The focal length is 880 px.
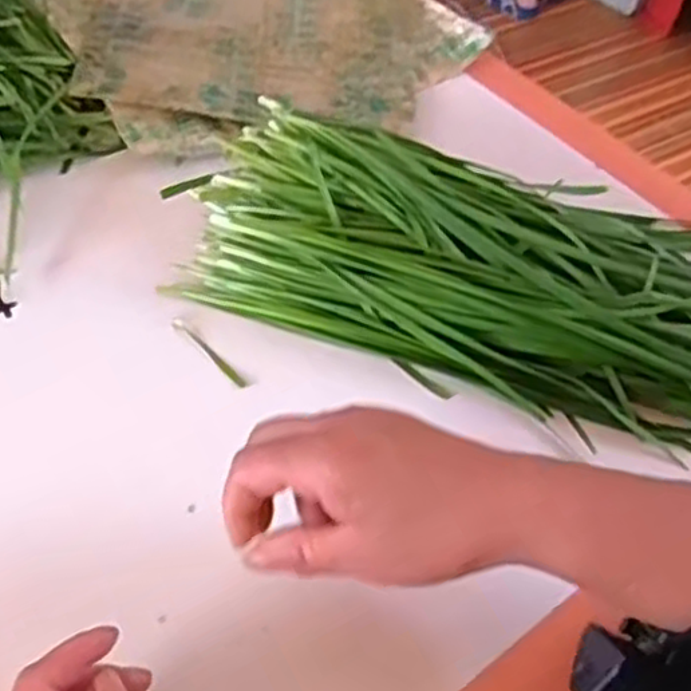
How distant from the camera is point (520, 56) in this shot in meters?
2.081

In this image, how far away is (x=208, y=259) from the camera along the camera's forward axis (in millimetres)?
514

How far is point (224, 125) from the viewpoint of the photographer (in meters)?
0.607

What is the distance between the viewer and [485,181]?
0.508 meters

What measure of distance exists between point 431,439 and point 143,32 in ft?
1.431

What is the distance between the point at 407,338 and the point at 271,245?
0.303 feet

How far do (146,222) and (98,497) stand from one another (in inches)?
7.50

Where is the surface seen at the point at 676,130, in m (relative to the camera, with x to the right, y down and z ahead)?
(0.681, -0.441, 1.840)

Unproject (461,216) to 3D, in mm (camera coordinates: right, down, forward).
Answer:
(64, -72, 495)

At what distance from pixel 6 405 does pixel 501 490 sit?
0.274 m

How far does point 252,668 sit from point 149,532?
85 mm

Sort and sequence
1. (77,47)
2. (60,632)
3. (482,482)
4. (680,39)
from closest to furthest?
(482,482) < (60,632) < (77,47) < (680,39)

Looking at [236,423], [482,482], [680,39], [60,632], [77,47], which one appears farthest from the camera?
[680,39]

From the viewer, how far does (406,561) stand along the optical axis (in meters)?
0.338

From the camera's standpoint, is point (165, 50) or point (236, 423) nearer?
point (236, 423)

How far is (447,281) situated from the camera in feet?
1.589

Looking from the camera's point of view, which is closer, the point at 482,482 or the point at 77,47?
the point at 482,482

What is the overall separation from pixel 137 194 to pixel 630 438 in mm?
334

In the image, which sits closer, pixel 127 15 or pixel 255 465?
pixel 255 465

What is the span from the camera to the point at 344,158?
0.502 m

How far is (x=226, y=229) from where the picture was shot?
0.497 m

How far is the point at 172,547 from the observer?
42.1 centimetres

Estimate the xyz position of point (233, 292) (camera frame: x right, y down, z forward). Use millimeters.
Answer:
(-65, -30, 512)
